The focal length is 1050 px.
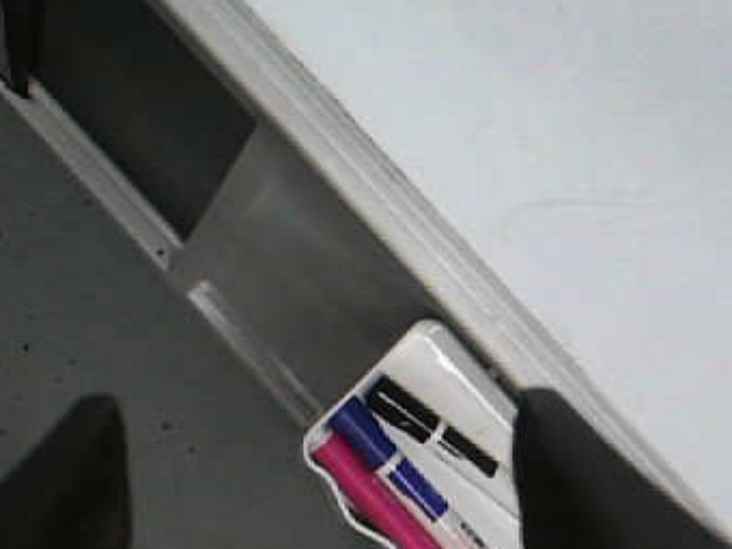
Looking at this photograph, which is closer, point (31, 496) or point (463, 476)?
point (31, 496)

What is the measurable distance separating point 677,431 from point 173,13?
19.6 centimetres

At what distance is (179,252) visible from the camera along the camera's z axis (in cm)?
65.7

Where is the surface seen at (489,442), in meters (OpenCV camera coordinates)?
(0.054, 0.073, 0.475)

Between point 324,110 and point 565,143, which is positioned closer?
point 565,143

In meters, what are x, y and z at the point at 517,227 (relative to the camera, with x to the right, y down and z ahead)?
(0.045, -0.014, 0.312)

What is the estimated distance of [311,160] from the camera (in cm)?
32.2

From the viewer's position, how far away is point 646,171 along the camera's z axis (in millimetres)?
292

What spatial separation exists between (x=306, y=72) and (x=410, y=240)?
60 millimetres

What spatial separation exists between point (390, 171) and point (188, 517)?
0.843m

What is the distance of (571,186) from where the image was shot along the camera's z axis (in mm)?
301

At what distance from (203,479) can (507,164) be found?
86.0 cm

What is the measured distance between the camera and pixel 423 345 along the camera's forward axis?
0.462m

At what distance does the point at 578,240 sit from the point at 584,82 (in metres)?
0.046

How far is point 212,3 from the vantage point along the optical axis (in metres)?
0.316

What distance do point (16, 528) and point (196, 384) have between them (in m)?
1.051

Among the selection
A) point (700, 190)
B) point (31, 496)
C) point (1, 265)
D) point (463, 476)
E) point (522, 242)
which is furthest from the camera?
point (1, 265)

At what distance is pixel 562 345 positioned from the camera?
1.053 feet

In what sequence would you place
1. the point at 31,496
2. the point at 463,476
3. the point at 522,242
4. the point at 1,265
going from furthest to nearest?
the point at 1,265, the point at 463,476, the point at 522,242, the point at 31,496

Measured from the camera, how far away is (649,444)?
323 millimetres

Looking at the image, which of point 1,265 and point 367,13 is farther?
point 1,265

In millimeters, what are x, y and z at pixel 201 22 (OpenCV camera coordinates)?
(-51, -78, 318)

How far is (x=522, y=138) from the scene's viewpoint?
0.301 meters
